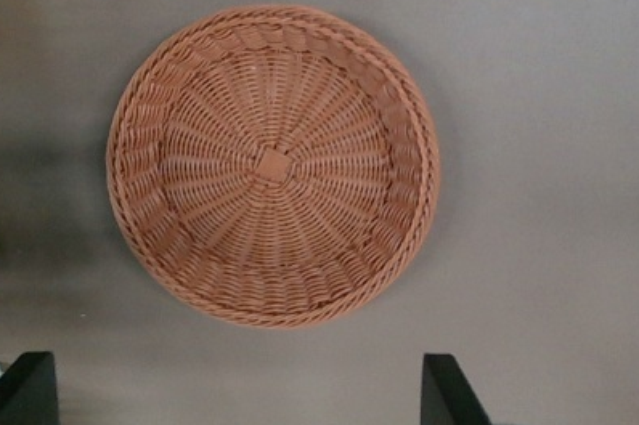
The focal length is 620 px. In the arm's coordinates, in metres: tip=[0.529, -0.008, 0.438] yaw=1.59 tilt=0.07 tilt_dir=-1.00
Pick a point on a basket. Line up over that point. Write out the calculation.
Basket: pixel (273, 148)
Spot straight below the gripper: (302, 128)
Gap right in the image ≈ -0.027 m
Gap up in the image ≈ -0.019 m
Image right, in the arm's axes = (cos(yaw), sin(yaw)) = (cos(1.59), sin(1.59)) = (-0.019, 1.000)
Image up, in the arm's axes = (-sin(yaw), cos(yaw)) = (-1.000, -0.019)
Move = gap right · image right + gap up · image up = -0.027 · (-0.019, 1.000) + (-0.019) · (-1.000, -0.019) = (0.020, -0.027) m
New position = tip + move = (0.529, -0.008) + (0.020, -0.027) = (0.549, -0.035) m
Distance to move = √(0.020² + (-0.027)²) = 0.034 m
Lined up before moving (within 0.02 m)? 0.034 ≥ 0.02, so no
